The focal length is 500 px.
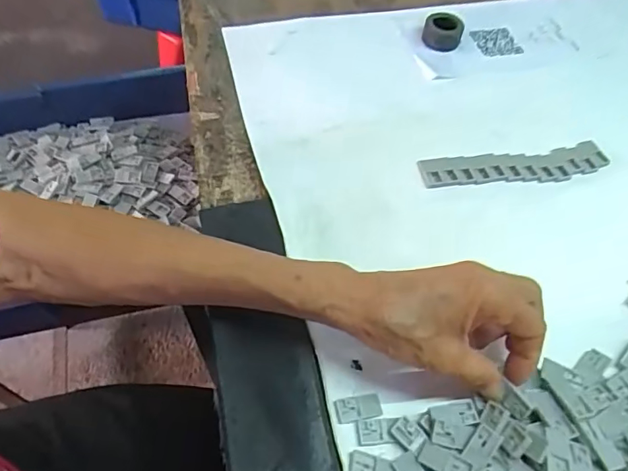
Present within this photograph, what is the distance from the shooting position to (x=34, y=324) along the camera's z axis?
515 millimetres

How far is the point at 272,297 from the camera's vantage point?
0.880 feet

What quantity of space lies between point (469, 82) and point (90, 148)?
43.8 cm

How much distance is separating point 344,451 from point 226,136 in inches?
10.53

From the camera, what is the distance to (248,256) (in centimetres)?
28.5

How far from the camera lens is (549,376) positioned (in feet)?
0.98

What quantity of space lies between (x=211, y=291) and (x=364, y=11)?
38.9cm

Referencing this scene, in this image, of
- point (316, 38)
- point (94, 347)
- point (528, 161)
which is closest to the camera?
point (528, 161)

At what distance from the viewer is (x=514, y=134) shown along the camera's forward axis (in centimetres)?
46.3

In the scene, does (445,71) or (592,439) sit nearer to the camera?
(592,439)

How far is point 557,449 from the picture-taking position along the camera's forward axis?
26.3 cm

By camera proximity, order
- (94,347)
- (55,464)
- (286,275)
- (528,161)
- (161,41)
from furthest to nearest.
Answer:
(94,347)
(161,41)
(528,161)
(55,464)
(286,275)

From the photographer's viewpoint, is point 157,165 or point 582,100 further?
point 157,165

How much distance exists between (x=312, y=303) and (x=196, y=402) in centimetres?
21.9

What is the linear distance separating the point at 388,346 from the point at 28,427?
298 millimetres

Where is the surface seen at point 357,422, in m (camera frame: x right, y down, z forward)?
(0.025, 0.107, 0.286)

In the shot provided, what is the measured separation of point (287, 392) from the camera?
290mm

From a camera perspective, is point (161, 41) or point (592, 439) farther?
point (161, 41)

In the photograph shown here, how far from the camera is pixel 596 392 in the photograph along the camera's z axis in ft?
0.97

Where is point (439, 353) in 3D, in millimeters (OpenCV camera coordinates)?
(66, 61, 260)

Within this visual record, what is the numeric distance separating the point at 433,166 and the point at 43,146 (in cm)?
47.3

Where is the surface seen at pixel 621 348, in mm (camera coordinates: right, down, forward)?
(198, 73, 321)

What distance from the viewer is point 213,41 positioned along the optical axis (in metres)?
0.54
